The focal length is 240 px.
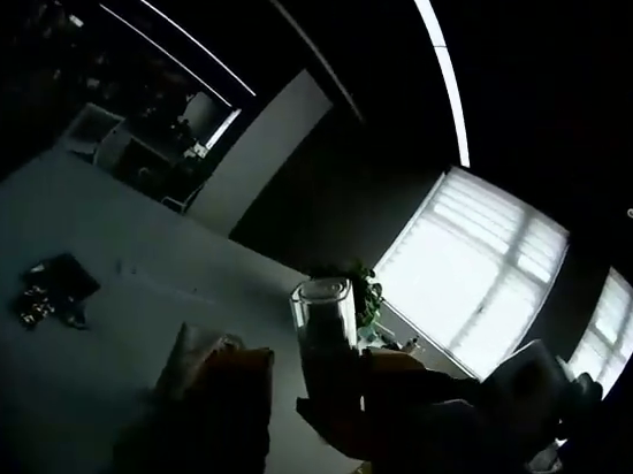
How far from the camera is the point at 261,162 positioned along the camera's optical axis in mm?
2933

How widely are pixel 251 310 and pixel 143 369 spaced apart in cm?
49.5

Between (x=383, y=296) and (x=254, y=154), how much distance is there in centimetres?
226.0

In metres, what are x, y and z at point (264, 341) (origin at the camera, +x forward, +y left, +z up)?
(0.646, 0.152, -0.300)

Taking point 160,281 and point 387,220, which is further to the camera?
point 387,220

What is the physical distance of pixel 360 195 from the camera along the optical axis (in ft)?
10.17

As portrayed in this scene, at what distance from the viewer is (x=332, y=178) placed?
344.4 cm

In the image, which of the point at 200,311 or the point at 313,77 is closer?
the point at 200,311

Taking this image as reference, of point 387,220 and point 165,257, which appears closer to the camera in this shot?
point 165,257

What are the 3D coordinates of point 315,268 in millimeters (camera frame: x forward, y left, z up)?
(1143, 3, -149)

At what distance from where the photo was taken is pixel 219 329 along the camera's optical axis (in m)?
0.55

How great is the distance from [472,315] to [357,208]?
1.88 meters

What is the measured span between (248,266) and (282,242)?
2.33 metres

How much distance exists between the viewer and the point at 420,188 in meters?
2.70

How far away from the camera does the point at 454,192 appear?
2497 millimetres

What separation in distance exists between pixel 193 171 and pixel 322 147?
216.7 cm

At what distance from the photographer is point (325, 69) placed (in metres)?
2.50

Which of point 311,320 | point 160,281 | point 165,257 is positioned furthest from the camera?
point 165,257

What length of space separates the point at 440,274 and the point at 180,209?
256.2cm

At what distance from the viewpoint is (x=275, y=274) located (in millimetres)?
1312

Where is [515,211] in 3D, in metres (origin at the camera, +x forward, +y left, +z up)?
(1.982, -2.163, 0.289)

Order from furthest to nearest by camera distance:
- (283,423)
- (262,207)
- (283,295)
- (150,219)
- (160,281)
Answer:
1. (262,207)
2. (283,295)
3. (150,219)
4. (160,281)
5. (283,423)

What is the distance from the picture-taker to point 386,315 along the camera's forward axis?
7.762 ft
